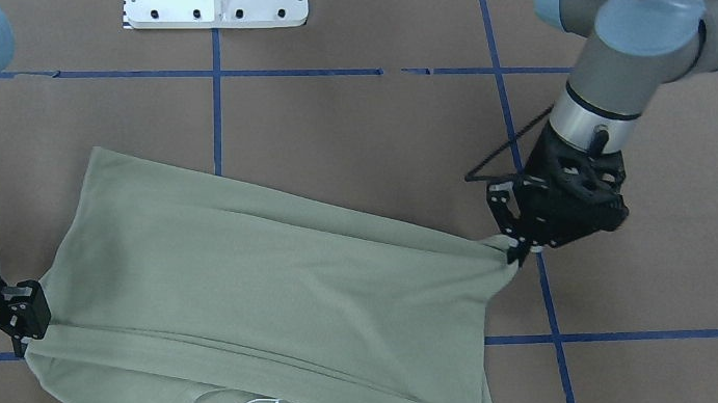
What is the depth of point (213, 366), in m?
0.811
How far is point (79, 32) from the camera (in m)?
1.016
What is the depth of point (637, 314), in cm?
87.8
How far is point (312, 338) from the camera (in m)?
0.837
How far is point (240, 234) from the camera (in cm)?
87.5
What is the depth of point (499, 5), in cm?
107.4
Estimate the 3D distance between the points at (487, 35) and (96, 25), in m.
0.569
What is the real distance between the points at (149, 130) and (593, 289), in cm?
60.4
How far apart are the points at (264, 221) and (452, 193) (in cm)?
25.5
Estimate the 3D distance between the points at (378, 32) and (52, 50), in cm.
46.6
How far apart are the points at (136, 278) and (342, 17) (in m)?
0.506
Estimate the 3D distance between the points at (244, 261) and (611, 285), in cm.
45.5
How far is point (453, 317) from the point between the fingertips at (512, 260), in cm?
9.6
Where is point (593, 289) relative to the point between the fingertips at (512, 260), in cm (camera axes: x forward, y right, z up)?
4.2, 11.4, -3.6
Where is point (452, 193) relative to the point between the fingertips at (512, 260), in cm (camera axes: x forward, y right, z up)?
9.2, -4.8, 8.6
